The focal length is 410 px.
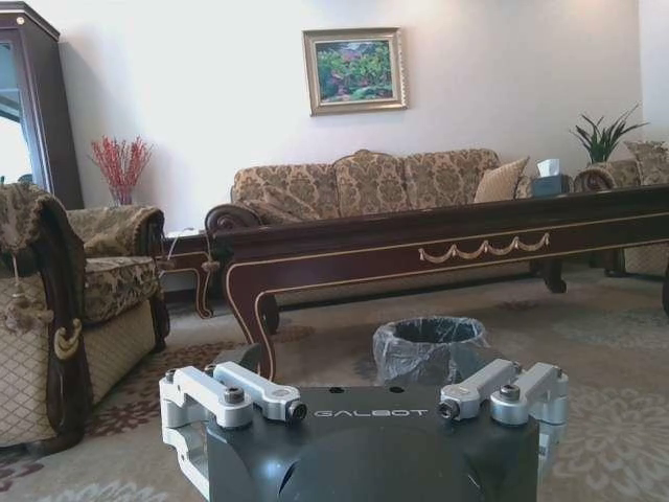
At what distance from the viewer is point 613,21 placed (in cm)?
359.5

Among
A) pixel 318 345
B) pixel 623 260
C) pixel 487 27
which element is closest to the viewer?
pixel 318 345

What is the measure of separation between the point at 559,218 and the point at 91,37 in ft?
11.20

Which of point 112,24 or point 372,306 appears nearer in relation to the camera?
point 372,306

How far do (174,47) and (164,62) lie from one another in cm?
13.4

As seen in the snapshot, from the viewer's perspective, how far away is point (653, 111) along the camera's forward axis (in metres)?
3.59

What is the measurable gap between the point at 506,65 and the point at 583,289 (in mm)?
2228

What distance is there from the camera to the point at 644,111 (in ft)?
12.04

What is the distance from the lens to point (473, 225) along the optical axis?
4.338ft

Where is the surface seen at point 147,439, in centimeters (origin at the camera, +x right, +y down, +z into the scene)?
(-48.6, 46.9, 105.2)

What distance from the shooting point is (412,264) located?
131.3cm

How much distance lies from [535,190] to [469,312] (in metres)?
0.63

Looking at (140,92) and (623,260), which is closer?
(623,260)

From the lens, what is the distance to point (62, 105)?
2.93 metres

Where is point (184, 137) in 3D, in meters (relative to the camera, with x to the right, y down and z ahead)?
(-1.177, -0.926, 3.168)

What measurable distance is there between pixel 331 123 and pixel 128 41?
1.65 m

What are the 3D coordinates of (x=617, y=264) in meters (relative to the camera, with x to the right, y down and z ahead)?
(1.624, 0.039, 2.367)

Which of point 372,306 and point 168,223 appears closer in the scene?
point 372,306

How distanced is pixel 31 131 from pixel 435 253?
109.13 inches

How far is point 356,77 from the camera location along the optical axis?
130.14 inches

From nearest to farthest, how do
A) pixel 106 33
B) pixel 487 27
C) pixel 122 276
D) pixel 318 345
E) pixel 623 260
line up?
pixel 122 276 < pixel 318 345 < pixel 623 260 < pixel 106 33 < pixel 487 27

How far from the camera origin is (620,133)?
3.28 m

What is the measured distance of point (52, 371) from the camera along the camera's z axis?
1003 millimetres
